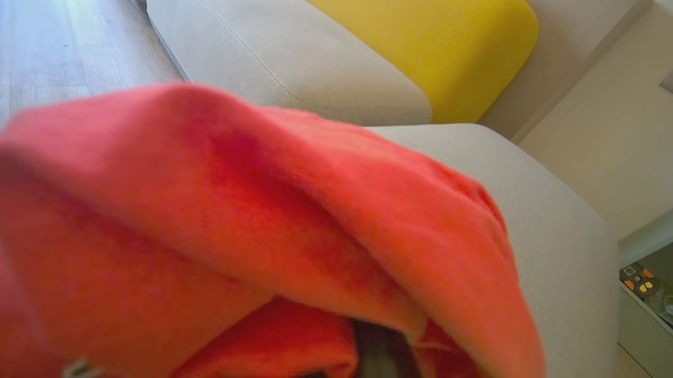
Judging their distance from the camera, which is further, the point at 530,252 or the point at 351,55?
the point at 351,55

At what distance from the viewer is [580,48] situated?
2.361 ft

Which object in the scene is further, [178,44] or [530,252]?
[178,44]

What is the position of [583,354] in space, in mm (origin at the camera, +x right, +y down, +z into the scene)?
(246, 165, 243)

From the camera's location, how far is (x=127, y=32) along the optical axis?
1156 millimetres

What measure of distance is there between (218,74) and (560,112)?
1056mm

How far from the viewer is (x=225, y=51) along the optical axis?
0.697 meters

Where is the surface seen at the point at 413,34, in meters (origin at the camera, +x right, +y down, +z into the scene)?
(0.252, -0.499, 0.838)

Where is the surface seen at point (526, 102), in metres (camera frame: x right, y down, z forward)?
(0.629, -0.282, 0.841)

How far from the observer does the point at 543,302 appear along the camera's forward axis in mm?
269

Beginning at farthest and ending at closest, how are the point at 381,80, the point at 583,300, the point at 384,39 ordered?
the point at 384,39
the point at 381,80
the point at 583,300

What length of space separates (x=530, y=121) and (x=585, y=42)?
253 mm

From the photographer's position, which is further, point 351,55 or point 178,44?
point 178,44

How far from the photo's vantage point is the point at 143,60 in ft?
3.408

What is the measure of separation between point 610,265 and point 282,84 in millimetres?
665

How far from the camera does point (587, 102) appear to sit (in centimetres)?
76.1

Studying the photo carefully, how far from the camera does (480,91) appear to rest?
2.522 ft

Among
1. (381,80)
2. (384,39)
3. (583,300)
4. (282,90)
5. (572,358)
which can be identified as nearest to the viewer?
(572,358)

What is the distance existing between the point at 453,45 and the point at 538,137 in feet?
1.434

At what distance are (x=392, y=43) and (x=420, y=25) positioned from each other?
110mm

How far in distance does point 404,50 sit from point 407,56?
0.027 meters

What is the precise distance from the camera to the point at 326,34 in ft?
2.771

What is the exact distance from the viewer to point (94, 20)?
1147 mm
